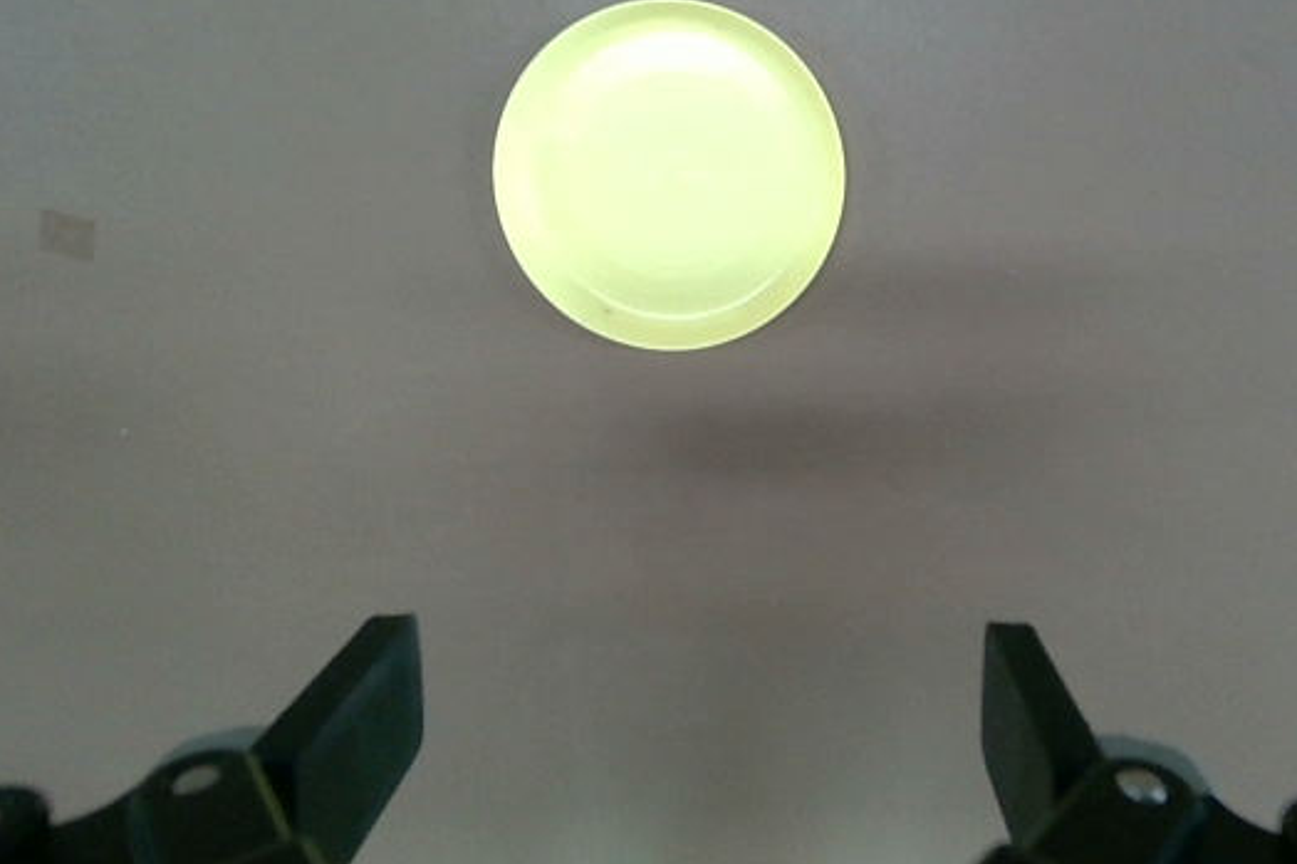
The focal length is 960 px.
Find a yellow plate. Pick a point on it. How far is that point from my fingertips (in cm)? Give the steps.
Where the fingertips would meet: pixel (710, 642), depth: about 16.4 cm
Yellow plate: pixel (664, 154), depth: about 52.2 cm
Ahead = object depth - fingertip depth = 52.2 - 16.4 = 35.8 cm
Right of the fingertips: about -4.9 cm
Down from the fingertips: about -13.5 cm
Distance = sqrt(ahead^2 + right^2 + down^2) = sqrt(35.8^2 + (-4.9)^2 + (-13.5)^2) = 38.6 cm
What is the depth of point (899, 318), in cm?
53.8
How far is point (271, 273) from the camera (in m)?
0.54
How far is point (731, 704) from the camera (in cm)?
57.6
